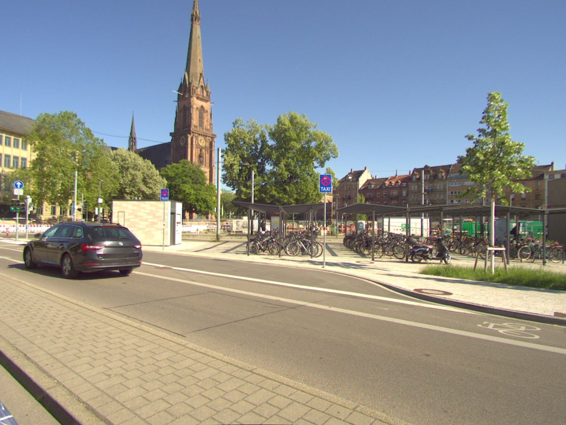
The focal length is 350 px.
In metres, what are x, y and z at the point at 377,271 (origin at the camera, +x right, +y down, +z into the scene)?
(3.19, 1.96, 12.28)

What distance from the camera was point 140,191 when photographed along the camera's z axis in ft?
225

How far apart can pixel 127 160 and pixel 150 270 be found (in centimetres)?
6606

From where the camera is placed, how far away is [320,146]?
195 ft

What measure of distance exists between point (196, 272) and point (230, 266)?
65.8 inches

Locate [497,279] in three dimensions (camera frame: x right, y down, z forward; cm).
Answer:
(622, 191, 1078)

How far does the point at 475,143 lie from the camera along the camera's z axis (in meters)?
12.2

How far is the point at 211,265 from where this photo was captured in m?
12.8

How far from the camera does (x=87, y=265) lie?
8.30 m

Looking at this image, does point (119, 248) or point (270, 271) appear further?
point (270, 271)

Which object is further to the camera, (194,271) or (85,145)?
(85,145)

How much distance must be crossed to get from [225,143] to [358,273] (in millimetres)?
56141

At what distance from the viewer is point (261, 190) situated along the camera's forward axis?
198 feet

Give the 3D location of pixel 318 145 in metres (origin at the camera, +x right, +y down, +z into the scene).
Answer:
(5.96, -11.25, 61.37)

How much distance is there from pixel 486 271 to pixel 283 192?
171ft

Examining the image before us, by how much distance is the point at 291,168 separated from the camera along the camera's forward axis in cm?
5913

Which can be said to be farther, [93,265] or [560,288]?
[560,288]

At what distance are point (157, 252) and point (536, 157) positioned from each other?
15851 mm

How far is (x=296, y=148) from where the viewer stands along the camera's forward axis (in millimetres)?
56929

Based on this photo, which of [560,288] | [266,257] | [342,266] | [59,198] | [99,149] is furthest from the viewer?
[99,149]

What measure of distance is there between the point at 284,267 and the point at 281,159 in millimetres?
48100

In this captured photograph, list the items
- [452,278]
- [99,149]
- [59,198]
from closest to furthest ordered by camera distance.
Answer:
[452,278] → [59,198] → [99,149]

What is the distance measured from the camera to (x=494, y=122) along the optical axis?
470 inches
